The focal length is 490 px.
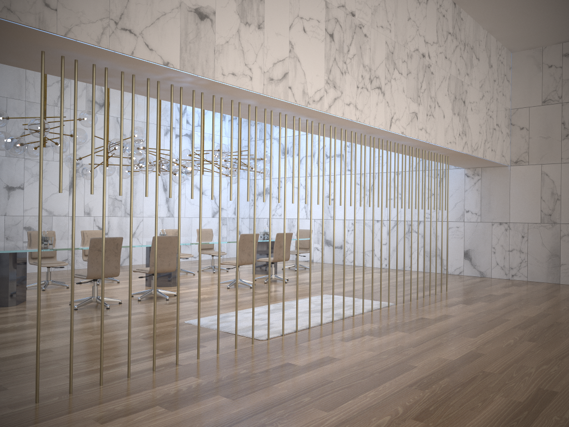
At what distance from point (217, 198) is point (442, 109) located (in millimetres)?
8425

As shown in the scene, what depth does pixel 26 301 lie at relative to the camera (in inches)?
290

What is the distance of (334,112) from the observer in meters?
5.68

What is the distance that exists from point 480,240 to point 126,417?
978 centimetres

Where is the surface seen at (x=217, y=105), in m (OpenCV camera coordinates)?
(-0.72, -1.16, 5.31)

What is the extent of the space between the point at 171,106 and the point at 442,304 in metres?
5.25

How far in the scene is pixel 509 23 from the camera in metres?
9.23

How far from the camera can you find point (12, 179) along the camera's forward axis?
414 inches

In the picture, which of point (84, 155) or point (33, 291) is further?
point (84, 155)

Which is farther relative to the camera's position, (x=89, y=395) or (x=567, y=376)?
(x=567, y=376)

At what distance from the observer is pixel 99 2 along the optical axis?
11.4 feet

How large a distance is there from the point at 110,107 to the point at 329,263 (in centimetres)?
713

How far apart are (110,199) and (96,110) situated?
7.17ft

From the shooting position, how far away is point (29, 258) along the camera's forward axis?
8.69 m

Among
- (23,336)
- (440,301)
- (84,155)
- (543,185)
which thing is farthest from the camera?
(84,155)

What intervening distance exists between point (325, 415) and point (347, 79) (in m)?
3.95

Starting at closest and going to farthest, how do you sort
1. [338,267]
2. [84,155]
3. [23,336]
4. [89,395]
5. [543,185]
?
[89,395] → [23,336] → [543,185] → [84,155] → [338,267]

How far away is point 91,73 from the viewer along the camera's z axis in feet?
13.6

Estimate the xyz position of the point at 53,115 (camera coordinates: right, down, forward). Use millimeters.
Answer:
(-5239, -2225, 11182)

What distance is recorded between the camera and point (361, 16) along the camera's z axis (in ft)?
20.1

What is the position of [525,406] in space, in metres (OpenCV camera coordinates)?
(1.71, 1.37, 3.50)

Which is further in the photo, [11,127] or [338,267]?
[338,267]

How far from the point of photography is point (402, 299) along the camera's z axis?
8002 mm
